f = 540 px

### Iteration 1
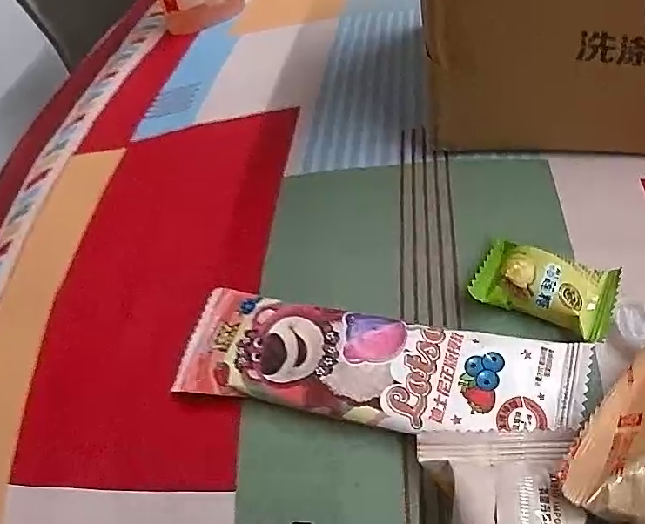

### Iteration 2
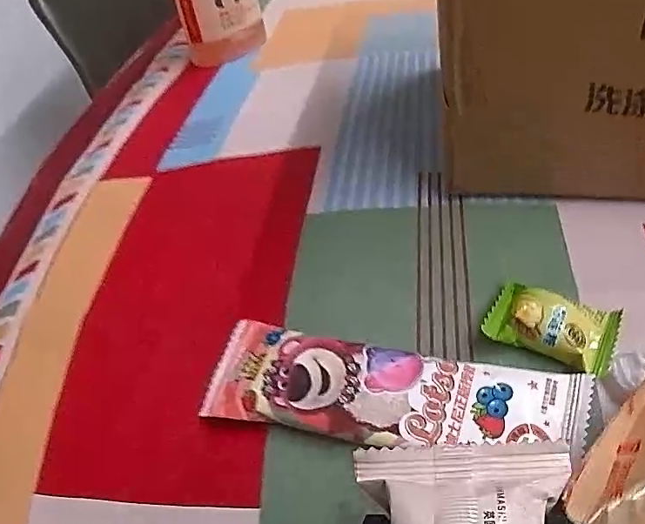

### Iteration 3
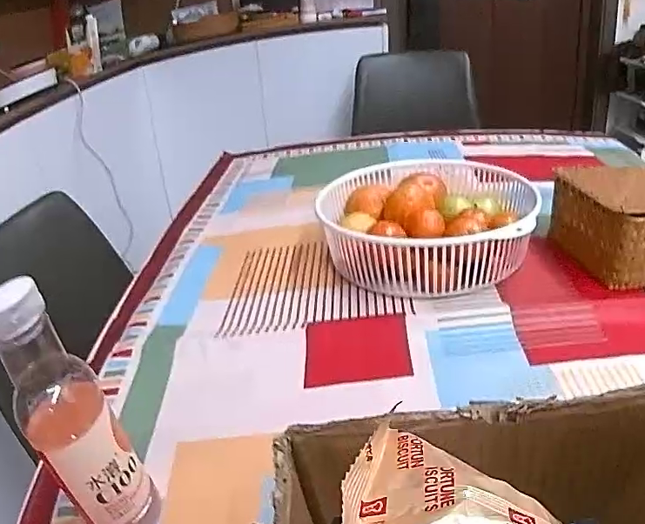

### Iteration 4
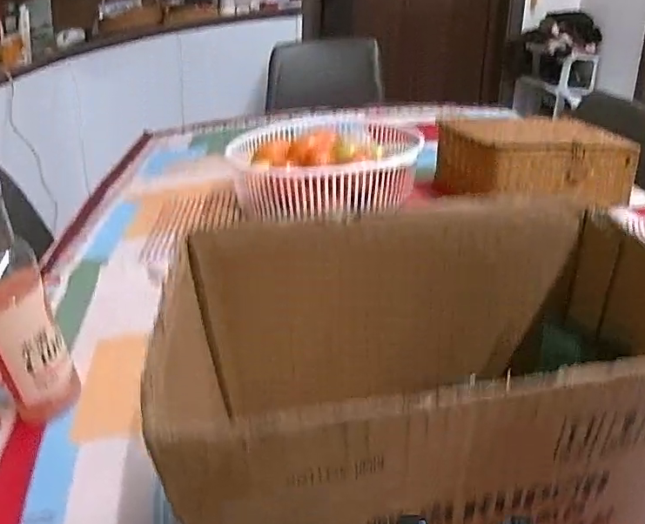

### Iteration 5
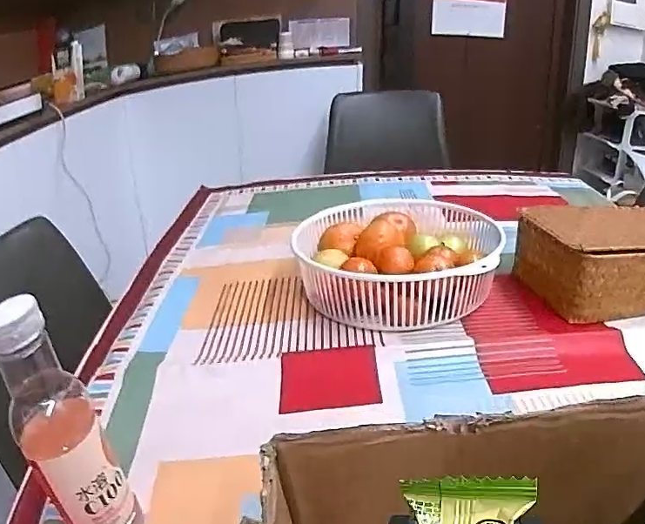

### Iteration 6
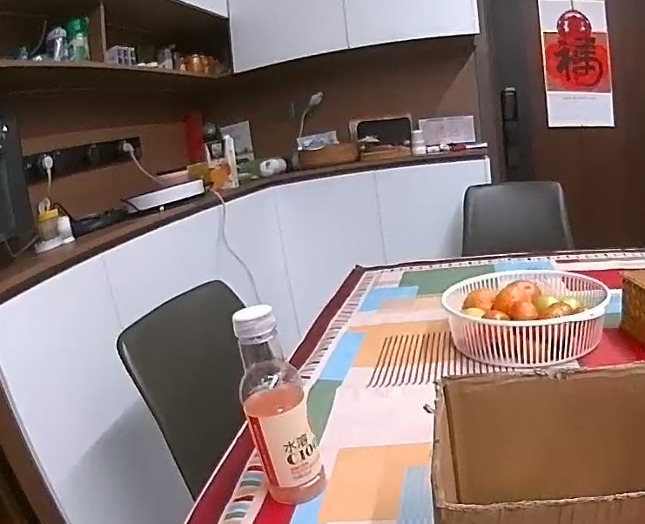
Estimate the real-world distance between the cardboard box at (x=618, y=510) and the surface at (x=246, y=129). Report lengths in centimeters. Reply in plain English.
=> Measured point to point, the cardboard box at (x=618, y=510) and the surface at (x=246, y=129) are 252 cm apart.
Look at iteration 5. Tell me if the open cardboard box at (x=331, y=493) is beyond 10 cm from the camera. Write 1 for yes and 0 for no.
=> 1
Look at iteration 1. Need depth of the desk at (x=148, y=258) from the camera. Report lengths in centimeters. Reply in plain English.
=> As far as I can tell, the desk at (x=148, y=258) is 22 cm from the camera.
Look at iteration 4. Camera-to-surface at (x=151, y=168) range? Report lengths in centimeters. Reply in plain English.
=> The picture puts the surface at (x=151, y=168) at a depth of 95 cm.
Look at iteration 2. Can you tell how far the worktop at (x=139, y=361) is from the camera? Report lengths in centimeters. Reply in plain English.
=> From the lens, the worktop at (x=139, y=361) is about 21 cm away.
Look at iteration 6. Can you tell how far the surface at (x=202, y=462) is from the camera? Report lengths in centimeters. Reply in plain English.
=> The estimated depth of the surface at (x=202, y=462) from the camera is 89 cm.
